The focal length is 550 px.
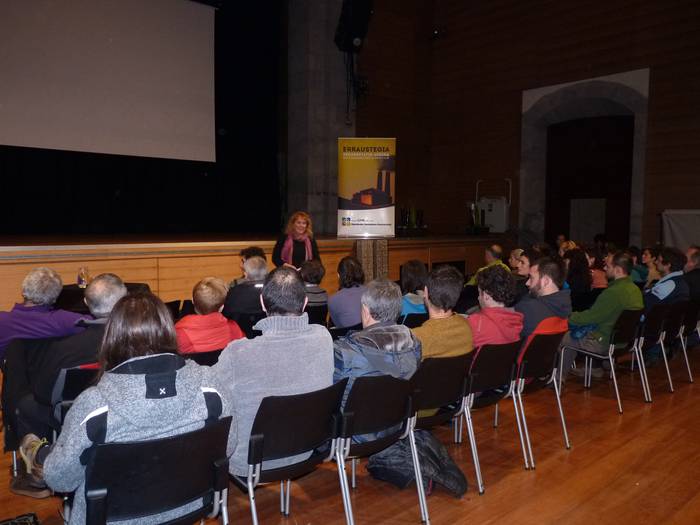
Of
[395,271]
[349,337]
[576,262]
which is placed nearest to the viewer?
[349,337]

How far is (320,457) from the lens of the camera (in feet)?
7.41

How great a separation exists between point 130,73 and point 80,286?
4.52 m

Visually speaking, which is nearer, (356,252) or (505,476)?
(505,476)

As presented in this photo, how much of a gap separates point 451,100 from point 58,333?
360 inches

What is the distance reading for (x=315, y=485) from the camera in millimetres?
2926

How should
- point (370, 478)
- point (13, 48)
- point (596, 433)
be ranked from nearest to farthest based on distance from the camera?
point (370, 478), point (596, 433), point (13, 48)

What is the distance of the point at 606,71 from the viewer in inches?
332

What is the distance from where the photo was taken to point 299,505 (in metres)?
2.71

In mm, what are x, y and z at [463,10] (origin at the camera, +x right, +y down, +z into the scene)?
(2091, -4642, 10211)

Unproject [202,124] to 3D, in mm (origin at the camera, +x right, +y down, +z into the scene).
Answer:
(-2247, -2102, 8445)

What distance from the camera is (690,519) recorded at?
2576 millimetres

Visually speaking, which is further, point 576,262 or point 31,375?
point 576,262

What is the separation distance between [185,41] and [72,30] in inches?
63.2

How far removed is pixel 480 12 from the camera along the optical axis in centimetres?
995

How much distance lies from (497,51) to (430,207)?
3073mm

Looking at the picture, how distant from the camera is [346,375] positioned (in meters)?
2.35

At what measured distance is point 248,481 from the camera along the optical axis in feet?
6.69

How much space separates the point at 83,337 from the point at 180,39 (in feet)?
22.1

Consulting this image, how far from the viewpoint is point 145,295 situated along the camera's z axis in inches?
67.2

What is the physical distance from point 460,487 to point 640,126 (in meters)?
7.26

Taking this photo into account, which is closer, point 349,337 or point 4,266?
point 349,337

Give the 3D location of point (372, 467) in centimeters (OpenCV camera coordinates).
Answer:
(12, 110, 297)
